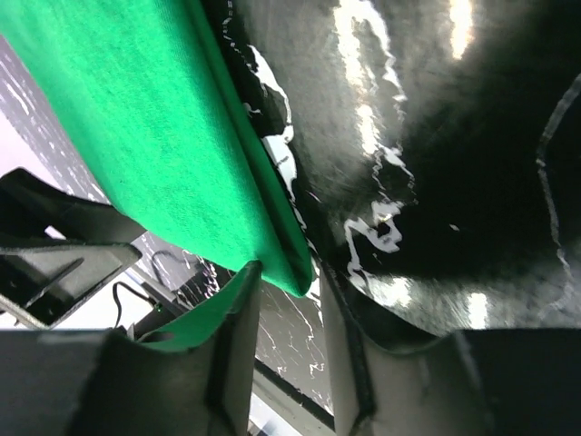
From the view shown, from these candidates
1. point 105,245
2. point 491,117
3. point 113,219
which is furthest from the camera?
point 113,219

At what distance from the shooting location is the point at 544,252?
78mm

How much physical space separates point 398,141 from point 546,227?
37 mm

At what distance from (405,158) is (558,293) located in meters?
0.048

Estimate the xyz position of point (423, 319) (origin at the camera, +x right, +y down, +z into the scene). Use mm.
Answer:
(46, 34, 125)

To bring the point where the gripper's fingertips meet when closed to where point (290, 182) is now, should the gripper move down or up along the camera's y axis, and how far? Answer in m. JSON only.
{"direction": "up", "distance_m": 0.034}

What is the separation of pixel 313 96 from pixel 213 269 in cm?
20.1

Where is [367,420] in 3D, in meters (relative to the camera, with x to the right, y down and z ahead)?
(0.014, 0.037, 0.066)

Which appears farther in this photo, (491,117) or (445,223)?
(445,223)

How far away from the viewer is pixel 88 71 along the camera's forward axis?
0.501 ft

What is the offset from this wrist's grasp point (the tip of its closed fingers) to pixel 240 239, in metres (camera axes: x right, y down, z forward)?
(-0.021, -0.012, 0.003)

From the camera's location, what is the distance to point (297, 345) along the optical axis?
0.812 feet

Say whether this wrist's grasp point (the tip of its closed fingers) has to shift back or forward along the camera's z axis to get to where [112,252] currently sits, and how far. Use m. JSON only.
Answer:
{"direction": "forward", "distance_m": 0.092}

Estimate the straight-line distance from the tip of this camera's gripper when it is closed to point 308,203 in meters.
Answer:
0.033

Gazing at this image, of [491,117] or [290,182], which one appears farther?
[290,182]

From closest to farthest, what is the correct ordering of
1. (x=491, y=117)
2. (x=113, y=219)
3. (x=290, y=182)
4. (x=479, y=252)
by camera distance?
(x=491, y=117) < (x=479, y=252) < (x=290, y=182) < (x=113, y=219)

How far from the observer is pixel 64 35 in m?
0.145

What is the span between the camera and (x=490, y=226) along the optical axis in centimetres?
8.4

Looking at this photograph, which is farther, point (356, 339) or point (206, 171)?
point (206, 171)

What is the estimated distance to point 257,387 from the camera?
0.471 meters

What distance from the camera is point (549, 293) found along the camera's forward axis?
0.084 m

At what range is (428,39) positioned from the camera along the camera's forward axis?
0.223ft

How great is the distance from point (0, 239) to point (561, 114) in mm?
289

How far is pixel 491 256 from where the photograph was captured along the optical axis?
0.089m

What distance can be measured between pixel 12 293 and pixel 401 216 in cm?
25.8

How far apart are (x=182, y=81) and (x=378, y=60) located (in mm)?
64

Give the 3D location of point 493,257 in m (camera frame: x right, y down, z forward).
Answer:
(0.050, 0.009, 0.088)
